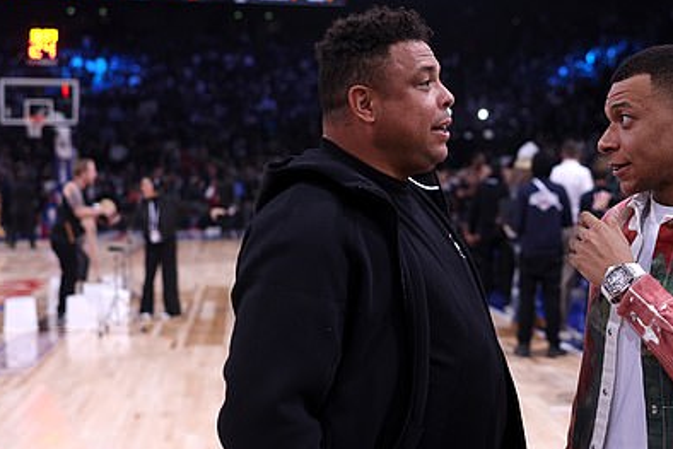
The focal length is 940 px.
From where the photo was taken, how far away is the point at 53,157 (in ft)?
79.4

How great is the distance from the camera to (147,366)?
7.87 m

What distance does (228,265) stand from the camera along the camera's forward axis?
1560 cm

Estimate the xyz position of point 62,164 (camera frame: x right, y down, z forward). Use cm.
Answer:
(-367, -80, 1307)

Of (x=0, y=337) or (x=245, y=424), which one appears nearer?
(x=245, y=424)

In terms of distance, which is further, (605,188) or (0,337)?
(0,337)

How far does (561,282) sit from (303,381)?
21.8 ft

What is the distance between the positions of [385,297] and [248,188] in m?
21.3

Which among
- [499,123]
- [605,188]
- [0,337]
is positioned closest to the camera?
[605,188]

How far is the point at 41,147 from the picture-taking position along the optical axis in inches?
964

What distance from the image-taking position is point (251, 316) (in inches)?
63.6

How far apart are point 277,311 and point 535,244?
19.8 feet

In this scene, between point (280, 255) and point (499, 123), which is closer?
point (280, 255)

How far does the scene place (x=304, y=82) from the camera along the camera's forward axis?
27.6 m

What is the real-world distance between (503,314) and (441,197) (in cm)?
820

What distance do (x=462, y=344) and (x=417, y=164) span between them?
372 mm

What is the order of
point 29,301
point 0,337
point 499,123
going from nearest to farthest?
point 0,337 < point 29,301 < point 499,123

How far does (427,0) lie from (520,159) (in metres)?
16.0

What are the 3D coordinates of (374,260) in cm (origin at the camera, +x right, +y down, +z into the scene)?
(7, 6, 171)

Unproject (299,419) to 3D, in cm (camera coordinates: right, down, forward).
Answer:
(-6, 32, 156)

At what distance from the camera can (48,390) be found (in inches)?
275

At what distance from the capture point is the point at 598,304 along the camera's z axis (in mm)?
1939

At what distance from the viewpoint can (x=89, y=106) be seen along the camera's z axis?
26090 millimetres
